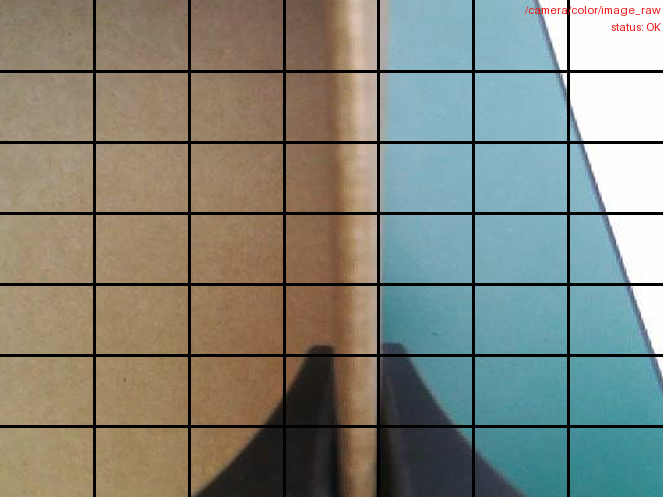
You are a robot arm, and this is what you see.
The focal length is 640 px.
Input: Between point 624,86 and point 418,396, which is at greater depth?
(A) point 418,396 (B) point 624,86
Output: (B) point 624,86
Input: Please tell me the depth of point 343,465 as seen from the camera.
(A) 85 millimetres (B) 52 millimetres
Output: (A) 85 millimetres
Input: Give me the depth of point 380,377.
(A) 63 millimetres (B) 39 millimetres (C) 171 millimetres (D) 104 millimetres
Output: (D) 104 millimetres
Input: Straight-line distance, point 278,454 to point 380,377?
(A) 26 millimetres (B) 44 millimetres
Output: (A) 26 millimetres
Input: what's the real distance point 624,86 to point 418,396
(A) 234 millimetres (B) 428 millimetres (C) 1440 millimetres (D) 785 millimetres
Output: (A) 234 millimetres
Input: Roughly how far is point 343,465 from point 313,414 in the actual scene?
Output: 10 millimetres
